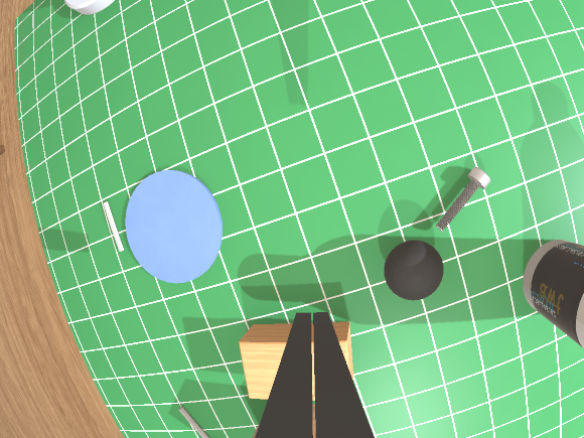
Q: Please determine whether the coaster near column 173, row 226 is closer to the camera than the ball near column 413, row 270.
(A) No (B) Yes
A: (A)
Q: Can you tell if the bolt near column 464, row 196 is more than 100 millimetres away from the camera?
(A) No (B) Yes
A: (B)
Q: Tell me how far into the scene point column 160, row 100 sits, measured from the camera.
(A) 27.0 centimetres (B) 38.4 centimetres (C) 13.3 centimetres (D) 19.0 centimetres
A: (A)
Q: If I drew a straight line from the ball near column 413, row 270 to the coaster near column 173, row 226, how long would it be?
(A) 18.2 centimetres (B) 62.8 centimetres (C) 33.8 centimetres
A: (A)
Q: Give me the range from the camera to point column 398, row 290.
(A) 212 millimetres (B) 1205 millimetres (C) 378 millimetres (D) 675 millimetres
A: (A)
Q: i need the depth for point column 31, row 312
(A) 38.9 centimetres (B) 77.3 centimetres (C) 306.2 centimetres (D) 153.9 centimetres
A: (D)
